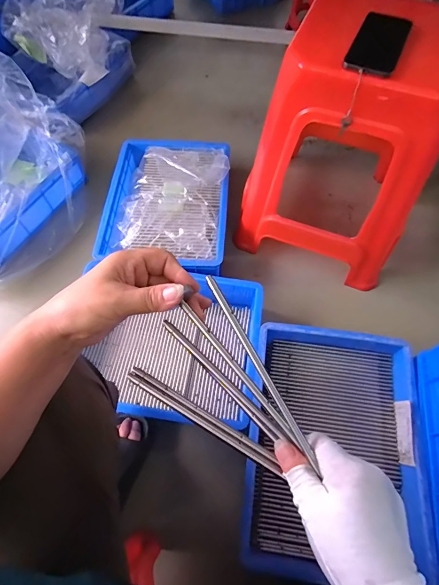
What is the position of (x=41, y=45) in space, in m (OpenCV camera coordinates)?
(-0.565, -0.786, 1.059)

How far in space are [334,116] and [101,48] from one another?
2.998 feet

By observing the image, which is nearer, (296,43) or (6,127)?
(296,43)

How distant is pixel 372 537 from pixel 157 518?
55.1 centimetres

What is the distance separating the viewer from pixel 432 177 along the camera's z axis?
986 millimetres

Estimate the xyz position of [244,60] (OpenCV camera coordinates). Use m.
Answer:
(0.090, -0.825, 1.185)

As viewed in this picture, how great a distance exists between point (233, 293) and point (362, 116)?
0.437m

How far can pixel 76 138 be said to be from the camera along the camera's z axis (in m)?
0.950

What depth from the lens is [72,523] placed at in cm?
37.6

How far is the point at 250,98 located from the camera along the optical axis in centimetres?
116.0

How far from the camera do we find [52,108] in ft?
3.292

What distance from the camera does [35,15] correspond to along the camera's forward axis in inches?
39.11

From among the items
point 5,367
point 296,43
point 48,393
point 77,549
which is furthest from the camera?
point 296,43

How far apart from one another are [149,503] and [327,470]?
0.531 meters

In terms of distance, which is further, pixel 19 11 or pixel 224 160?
pixel 19 11

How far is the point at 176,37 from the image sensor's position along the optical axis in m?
1.228

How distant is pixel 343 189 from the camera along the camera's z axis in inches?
39.02

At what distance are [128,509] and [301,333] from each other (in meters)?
0.474

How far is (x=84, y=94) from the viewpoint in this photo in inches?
41.83

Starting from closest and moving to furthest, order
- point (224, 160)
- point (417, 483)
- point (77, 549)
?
1. point (77, 549)
2. point (417, 483)
3. point (224, 160)

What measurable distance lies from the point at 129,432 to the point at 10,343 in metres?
0.448

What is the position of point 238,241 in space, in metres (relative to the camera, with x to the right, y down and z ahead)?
(0.051, -0.138, 0.909)

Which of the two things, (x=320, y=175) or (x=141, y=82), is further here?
(x=141, y=82)
